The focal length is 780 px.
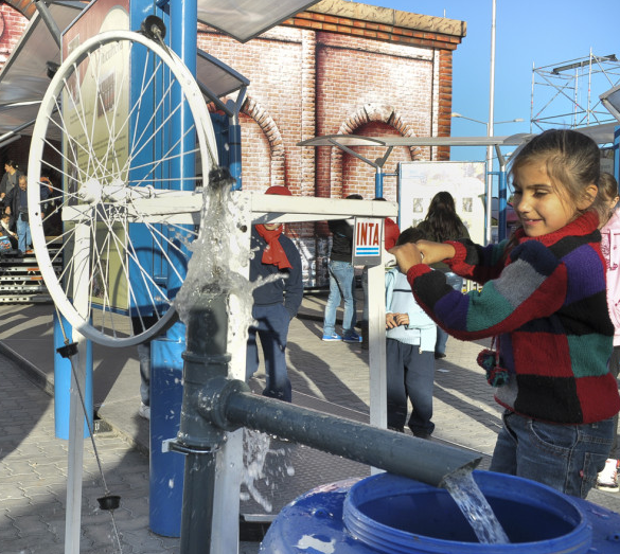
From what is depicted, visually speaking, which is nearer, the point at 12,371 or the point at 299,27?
the point at 12,371

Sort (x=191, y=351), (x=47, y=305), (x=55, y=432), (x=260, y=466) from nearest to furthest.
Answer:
(x=191, y=351), (x=260, y=466), (x=55, y=432), (x=47, y=305)

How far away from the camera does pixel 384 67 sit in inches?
817

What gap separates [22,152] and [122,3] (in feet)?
72.6

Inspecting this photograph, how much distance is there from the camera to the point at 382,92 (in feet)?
68.0

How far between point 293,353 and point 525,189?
840 cm

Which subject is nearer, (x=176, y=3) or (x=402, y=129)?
(x=176, y=3)

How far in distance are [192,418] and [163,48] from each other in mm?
1144

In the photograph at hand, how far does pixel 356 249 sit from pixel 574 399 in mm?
751

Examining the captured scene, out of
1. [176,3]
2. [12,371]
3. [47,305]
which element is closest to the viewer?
[176,3]

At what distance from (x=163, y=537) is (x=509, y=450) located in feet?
7.54

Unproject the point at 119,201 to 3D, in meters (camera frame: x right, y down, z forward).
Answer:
(-0.57, -0.23, 2.36)

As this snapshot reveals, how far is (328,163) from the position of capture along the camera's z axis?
65.0 ft

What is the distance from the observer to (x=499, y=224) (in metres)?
15.4

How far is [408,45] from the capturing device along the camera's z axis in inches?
829

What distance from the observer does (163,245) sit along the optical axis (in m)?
3.76

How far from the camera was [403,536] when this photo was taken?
3.99 ft

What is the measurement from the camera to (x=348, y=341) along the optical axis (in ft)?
37.7

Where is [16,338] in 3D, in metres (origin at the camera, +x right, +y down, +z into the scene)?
(-4.28, 0.90, 11.44)

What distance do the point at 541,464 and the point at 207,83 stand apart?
21.1 ft

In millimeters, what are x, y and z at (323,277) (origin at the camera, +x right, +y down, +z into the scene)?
(356, 1, 20034)

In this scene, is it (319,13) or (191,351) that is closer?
(191,351)

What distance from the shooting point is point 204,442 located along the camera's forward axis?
5.35ft
